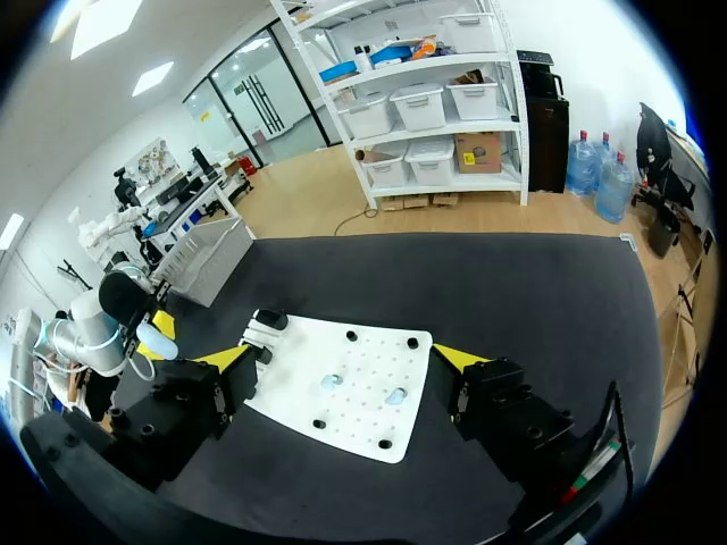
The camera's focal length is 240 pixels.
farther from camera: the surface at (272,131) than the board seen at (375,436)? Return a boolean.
true
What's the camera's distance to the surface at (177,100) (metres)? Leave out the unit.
3.023
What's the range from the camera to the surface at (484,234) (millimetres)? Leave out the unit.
336
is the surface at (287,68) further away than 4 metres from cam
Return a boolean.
false
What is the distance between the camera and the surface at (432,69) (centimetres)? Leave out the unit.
117.3
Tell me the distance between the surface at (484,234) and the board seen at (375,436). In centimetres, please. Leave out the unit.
32.3
